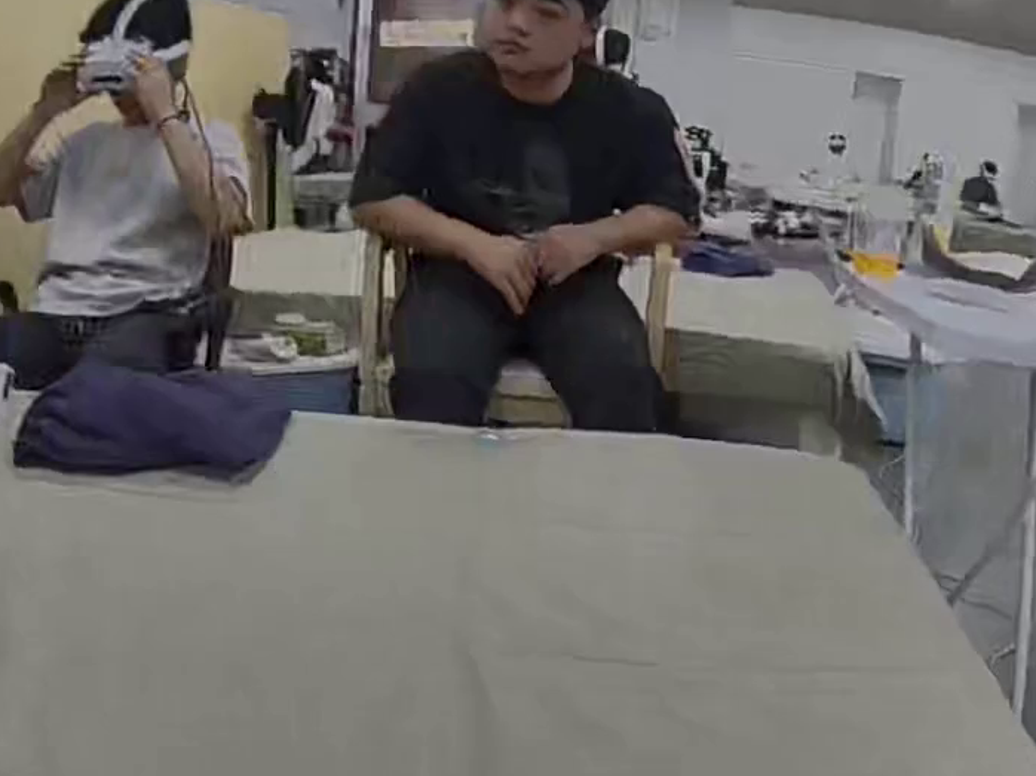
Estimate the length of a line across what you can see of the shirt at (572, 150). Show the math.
Physical size ≈ 56.4 cm
Endpoints: (374, 130), (683, 162)
Size in the image = √((683 - 374)² + (162 - 130)²) = 311 px
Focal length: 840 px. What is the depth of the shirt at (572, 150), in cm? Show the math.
Depth = focal length × physical size / size in the image = 840 × 56.4 / 311 = 152.3 cm
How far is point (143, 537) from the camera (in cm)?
73.4
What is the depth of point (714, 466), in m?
1.008
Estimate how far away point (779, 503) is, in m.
0.919
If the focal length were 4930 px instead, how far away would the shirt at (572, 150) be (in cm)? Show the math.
Depth = focal length × physical size / size in the image = 4930 × 56.4 / 311 = 894.1 cm
